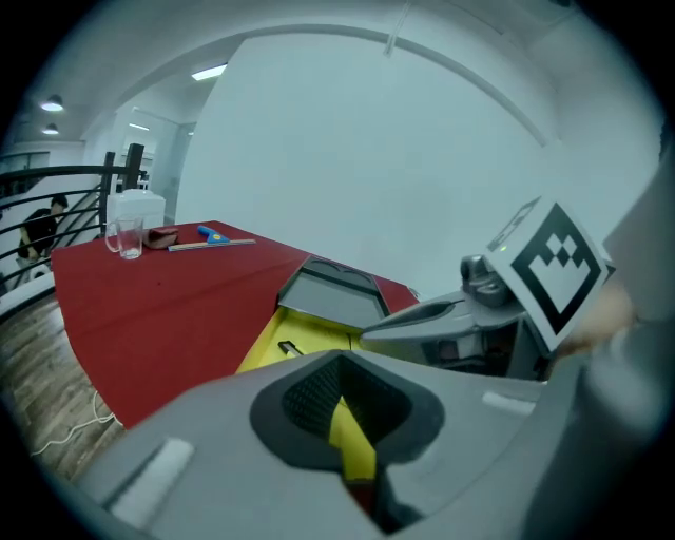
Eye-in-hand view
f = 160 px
how far away is pixel 266,361 from the camera in this shot Answer: 203 millimeters
Compared with pixel 268,191, is pixel 341,336 farther from the camera? Answer: no
Please tell me the depth of pixel 357,289 as seen from the camera. Answer: 395 millimeters
which of pixel 368,287 and pixel 237,166 does the camera see from farther away Answer: pixel 237,166
More than 160 millimeters between the camera and pixel 245,311? Answer: yes
